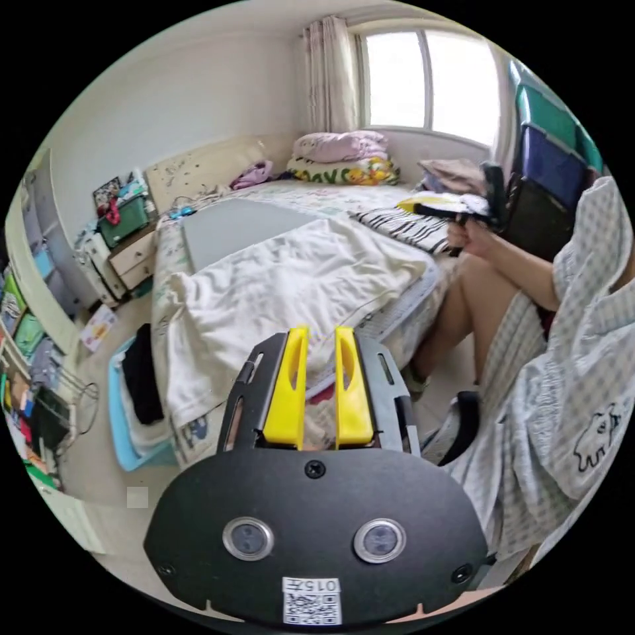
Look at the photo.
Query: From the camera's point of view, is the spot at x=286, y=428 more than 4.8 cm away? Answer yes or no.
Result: Yes
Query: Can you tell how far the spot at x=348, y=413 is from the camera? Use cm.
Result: 6.8
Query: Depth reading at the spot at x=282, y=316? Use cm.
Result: 29.6
